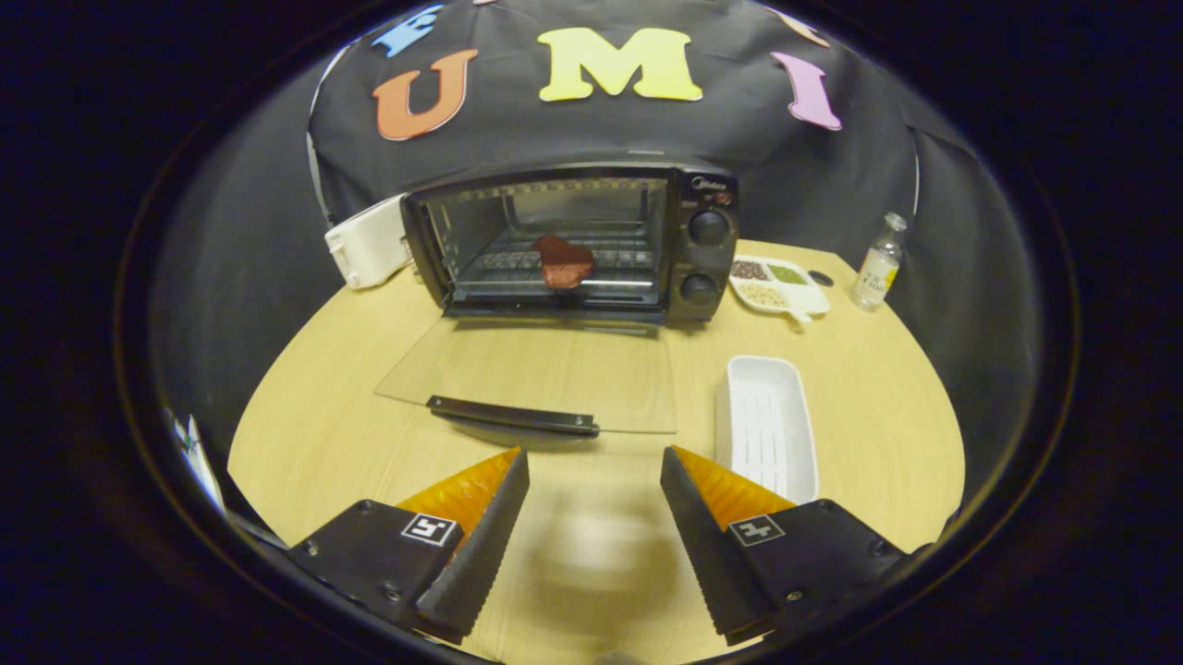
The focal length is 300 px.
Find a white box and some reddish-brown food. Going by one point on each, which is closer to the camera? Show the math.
White box: pixel (368, 245), depth ≈ 40.1 cm
Reddish-brown food: pixel (562, 261), depth ≈ 32.9 cm
Depths: 32.9 < 40.1
Closer to the camera: reddish-brown food
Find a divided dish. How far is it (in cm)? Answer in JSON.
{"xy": [778, 284], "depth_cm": 38.0}
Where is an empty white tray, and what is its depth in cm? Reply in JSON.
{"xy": [765, 425], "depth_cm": 21.3}
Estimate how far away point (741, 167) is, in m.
0.52
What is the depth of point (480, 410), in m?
0.20
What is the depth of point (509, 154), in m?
0.54
